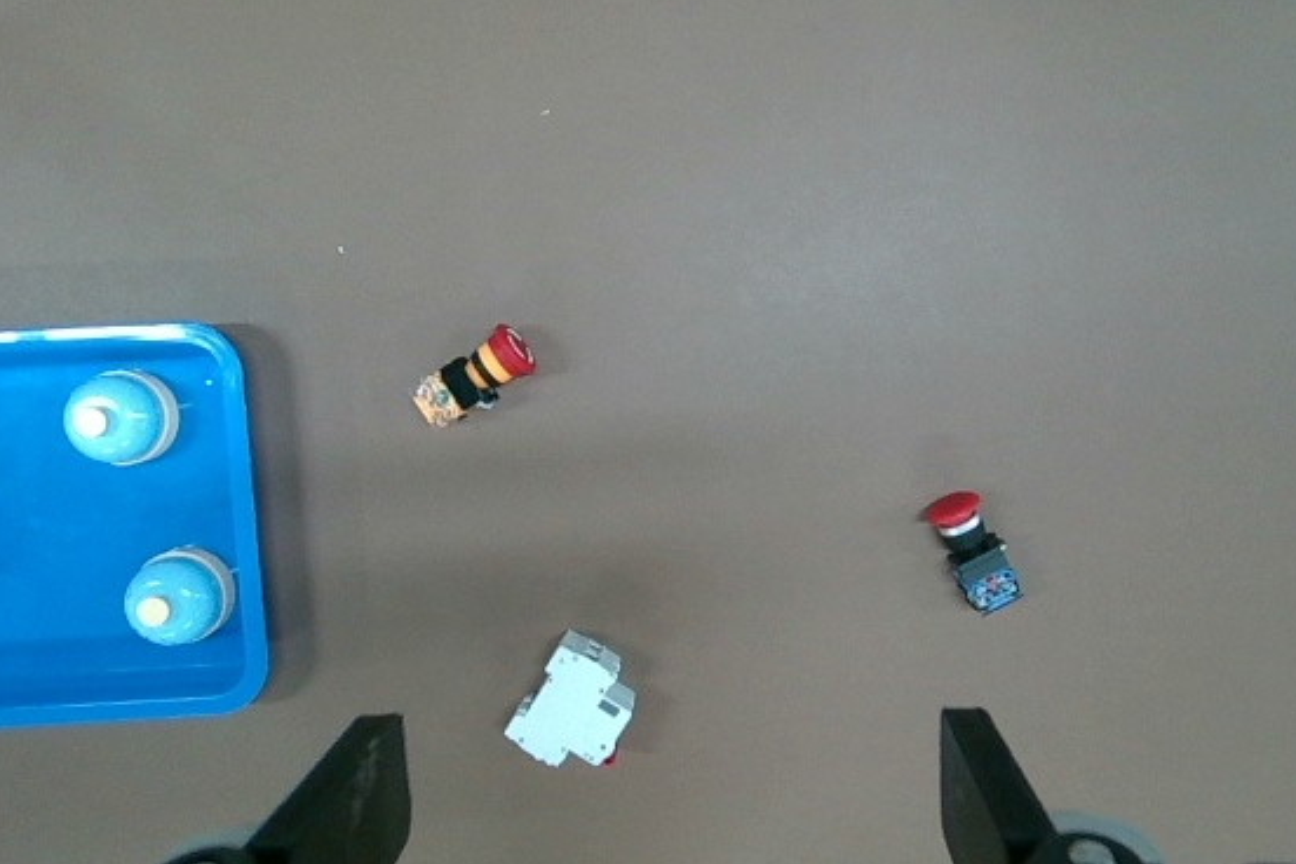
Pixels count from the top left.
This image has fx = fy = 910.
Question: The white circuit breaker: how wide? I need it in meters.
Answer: 0.064

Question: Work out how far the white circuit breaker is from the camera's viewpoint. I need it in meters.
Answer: 0.605

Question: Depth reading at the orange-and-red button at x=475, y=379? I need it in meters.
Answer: 0.596

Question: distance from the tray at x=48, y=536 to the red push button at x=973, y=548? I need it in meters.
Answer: 0.639

